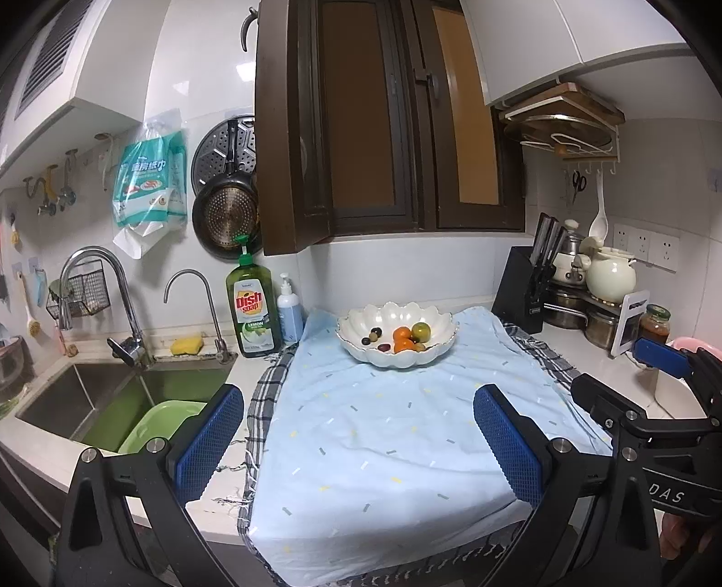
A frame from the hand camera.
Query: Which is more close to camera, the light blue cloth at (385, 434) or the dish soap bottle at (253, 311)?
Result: The light blue cloth.
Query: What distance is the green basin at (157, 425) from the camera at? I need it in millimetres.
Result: 561 millimetres.
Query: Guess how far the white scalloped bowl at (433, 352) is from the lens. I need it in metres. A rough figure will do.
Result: 0.53 metres.
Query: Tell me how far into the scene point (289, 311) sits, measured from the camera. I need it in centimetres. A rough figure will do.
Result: 67 centimetres.
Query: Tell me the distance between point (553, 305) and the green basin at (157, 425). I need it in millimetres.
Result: 1181 millimetres.
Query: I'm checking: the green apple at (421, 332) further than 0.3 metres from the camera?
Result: Yes.
